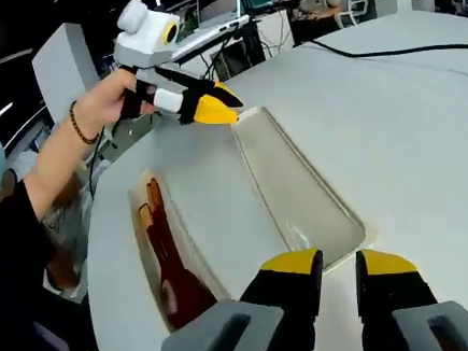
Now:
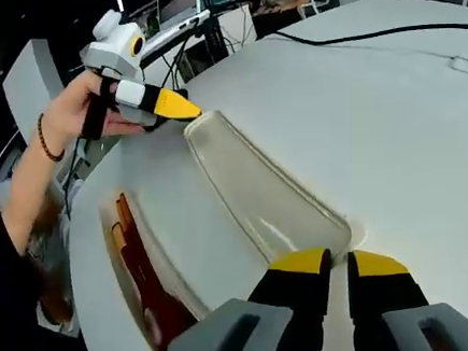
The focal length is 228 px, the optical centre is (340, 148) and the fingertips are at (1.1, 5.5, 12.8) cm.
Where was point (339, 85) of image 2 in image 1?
[369, 99]
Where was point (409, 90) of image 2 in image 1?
[433, 109]
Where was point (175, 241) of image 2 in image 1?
[202, 226]
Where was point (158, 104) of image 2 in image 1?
[197, 112]
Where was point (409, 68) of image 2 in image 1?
[437, 85]
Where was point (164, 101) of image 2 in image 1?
[202, 109]
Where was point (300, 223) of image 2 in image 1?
[322, 220]
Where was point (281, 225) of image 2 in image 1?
[305, 221]
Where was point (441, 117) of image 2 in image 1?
[460, 137]
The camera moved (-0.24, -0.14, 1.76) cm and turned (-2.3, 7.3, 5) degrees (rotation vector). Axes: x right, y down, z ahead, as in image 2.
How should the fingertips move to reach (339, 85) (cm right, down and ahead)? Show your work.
Match in image 1: (369, 99)
Lens distortion: small
Without the rotation = (369, 99) rotated by (2.3, -7.3, -5) degrees = (335, 89)
Disparity in x = 335 - 339 = -4 px, too small to triangulate
Depth ≈ 26.3 cm
Right of the camera ≈ -0.1 cm
Down from the camera ≈ -7.5 cm
Offset = (right, down, depth) - fingertips = (-0.1, -7.5, 26.3) - (1.1, 5.5, 12.8) = (-1.2, -13.0, 13.5) cm
Would closing now pinch that exact spot? no
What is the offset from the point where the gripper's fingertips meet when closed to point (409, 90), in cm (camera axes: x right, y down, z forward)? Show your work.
Match in image 1: (433, 109)
Lens distortion: too large to triangulate
Depth ≈ 23.7 cm
Right of the camera ≈ 7.6 cm
Down from the camera ≈ -6.4 cm
Offset = (right, down, depth) - fingertips = (7.6, -6.4, 23.7) - (1.1, 5.5, 12.8) = (6.5, -11.9, 10.9) cm
Would closing now pinch that exact spot? no
